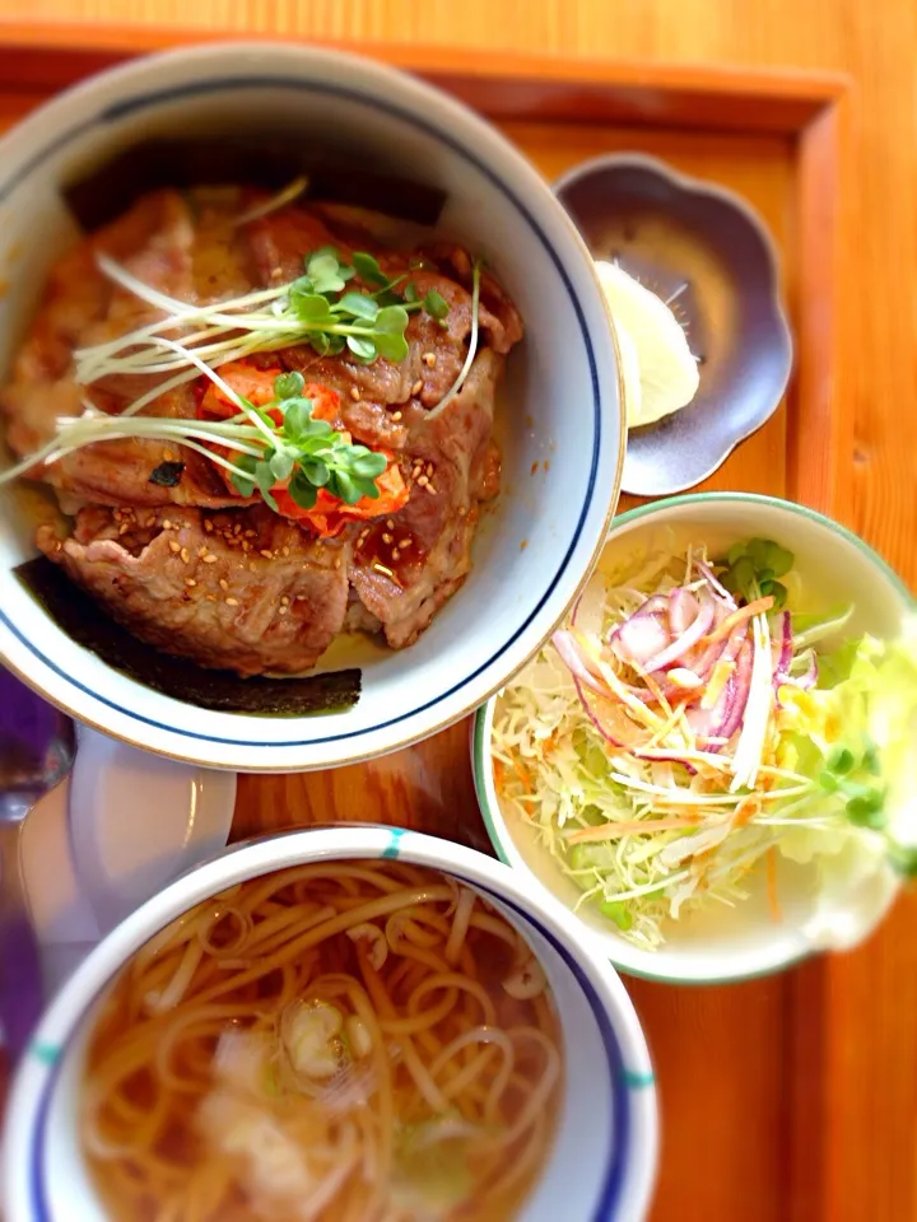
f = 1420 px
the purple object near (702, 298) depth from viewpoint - 15.1 in
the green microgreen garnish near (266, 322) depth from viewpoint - 12.3 in
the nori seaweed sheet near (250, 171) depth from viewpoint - 12.8 in
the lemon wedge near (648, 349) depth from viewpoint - 14.5 in
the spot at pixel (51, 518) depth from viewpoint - 12.9 in
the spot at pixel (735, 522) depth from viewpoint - 14.4 in
